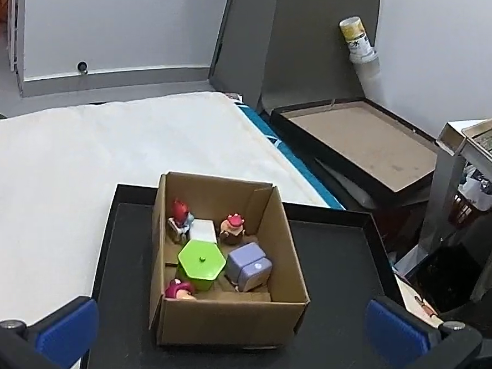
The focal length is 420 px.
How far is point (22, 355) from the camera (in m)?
0.077
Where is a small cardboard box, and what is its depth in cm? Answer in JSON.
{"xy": [233, 320], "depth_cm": 41.7}
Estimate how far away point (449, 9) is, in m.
0.932
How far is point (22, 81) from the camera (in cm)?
156.0
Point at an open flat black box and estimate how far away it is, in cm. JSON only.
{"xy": [360, 143], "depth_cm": 97.9}
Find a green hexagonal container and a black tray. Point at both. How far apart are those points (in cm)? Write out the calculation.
Green hexagonal container: at (201, 262), depth ≈ 49.1 cm
Black tray: at (342, 270), depth ≈ 61.2 cm
Offset in the image plane ≈ 20.5 cm
Depth offset = 61.2 − 49.1 = 12.1 cm
Straight-line distance = √(offset in the image plane² + depth offset²) = √(20.5² + 12.1²) = 23.8 cm
